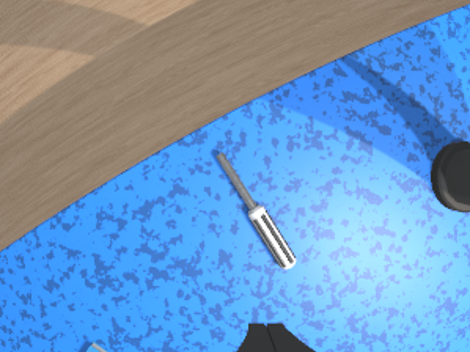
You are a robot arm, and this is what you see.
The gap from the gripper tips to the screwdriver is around 293 millimeters.
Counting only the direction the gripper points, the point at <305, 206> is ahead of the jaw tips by 314 millimeters.
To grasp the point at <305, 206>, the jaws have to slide right.
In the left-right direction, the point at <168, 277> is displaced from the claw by 91 millimeters left.
